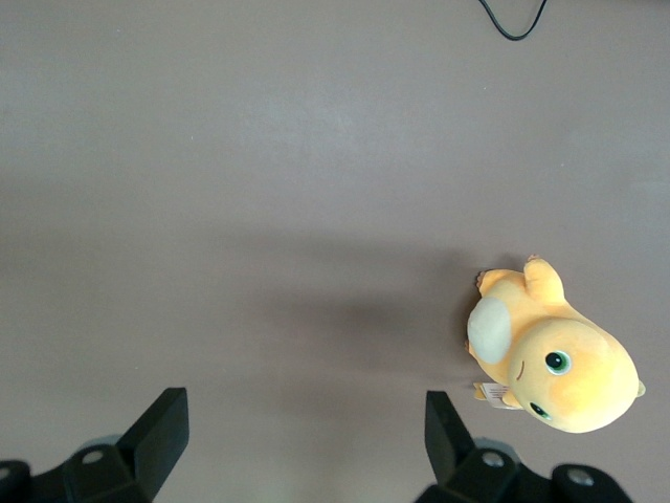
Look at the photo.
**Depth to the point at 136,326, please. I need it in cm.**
61.0 centimetres

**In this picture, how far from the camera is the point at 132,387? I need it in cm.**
63.1 centimetres

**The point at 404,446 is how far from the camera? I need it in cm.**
65.1 centimetres

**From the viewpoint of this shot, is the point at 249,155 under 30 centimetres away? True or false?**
false

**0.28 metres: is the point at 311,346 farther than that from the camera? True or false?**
true

